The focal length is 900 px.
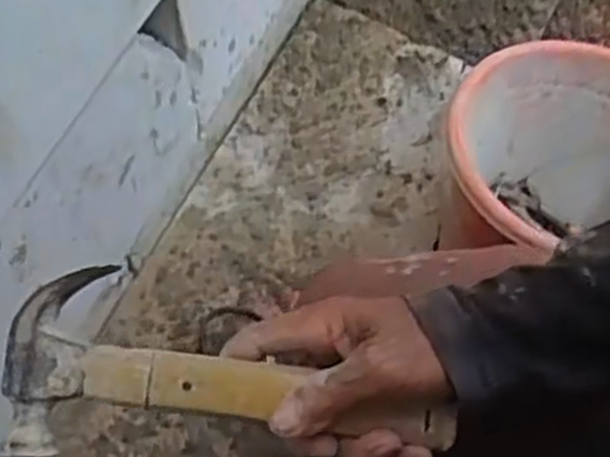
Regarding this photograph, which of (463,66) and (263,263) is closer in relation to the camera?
(263,263)

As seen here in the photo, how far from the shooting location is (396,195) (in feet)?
3.067

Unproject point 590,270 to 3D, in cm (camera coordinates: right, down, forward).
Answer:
(15.0, 2.2, 46.6)

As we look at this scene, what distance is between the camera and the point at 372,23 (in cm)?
103.6

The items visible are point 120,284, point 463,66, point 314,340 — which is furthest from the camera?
point 463,66

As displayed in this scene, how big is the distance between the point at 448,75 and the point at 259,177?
258 millimetres

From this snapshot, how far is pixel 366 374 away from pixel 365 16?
660mm

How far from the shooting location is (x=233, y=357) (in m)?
0.505

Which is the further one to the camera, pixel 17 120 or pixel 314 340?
pixel 17 120

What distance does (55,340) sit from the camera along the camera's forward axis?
497 mm

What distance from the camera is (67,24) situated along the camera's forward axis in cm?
61.1

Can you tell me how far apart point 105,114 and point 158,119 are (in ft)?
0.313

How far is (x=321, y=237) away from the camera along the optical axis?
2.968ft

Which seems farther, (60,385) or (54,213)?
(54,213)

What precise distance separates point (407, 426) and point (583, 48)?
48.9 centimetres

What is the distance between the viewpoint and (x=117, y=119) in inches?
28.34

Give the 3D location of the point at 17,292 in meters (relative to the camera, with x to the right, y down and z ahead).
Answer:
(-0.214, 0.048, 0.672)

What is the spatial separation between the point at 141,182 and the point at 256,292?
0.155 metres

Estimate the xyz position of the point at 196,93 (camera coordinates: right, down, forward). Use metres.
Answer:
(-0.102, -0.127, 0.853)

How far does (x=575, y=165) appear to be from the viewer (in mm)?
903

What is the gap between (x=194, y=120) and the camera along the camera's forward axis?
869 mm

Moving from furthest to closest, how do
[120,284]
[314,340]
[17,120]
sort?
[120,284] > [17,120] > [314,340]

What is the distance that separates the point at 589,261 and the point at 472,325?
73 millimetres
